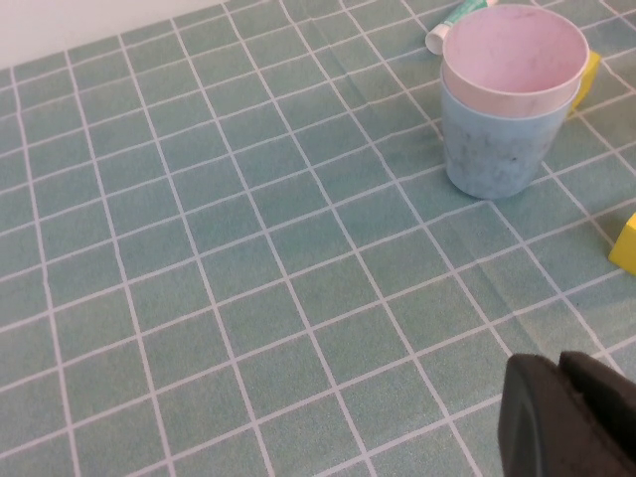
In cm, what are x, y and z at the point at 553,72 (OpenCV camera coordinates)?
(13.9, -10.5, 36.4)

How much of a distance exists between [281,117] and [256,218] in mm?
98

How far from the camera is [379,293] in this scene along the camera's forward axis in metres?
0.368

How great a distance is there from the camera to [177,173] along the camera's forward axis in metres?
0.441

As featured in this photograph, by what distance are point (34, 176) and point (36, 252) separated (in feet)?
0.242

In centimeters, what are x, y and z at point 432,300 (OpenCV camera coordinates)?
(6.7, 3.2, 36.1)

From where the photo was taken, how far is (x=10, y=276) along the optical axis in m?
0.401

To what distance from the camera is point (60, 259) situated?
1.329 feet

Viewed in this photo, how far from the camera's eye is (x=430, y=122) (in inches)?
17.58

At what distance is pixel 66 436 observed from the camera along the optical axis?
1.094 ft

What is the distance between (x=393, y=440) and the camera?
0.317 metres

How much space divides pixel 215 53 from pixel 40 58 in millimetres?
158

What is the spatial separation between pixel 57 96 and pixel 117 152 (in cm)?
9.4

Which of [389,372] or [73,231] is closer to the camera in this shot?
[389,372]

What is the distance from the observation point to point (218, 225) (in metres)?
0.409

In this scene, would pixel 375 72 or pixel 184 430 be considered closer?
pixel 184 430

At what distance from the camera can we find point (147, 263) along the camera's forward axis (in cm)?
39.6

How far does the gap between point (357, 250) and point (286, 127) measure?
127 mm

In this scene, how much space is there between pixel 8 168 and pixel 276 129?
0.205 meters

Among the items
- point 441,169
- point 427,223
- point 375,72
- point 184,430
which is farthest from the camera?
point 375,72

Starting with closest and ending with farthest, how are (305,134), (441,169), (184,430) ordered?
(184,430), (441,169), (305,134)

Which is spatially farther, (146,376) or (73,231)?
(73,231)

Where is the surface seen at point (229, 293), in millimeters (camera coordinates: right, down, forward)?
(-57, 30, 377)
